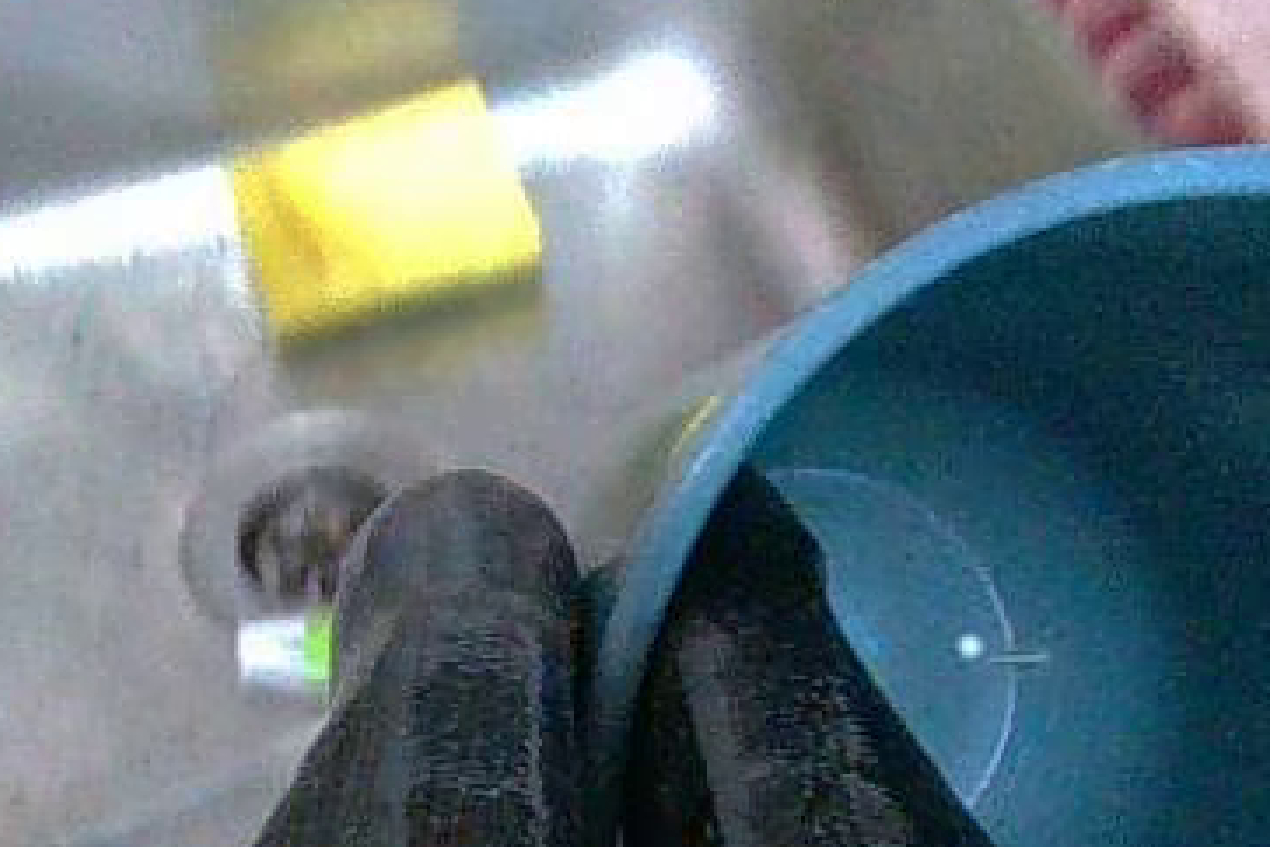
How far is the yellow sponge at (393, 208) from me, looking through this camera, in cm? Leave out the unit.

46.7

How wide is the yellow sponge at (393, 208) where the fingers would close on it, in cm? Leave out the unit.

9.1

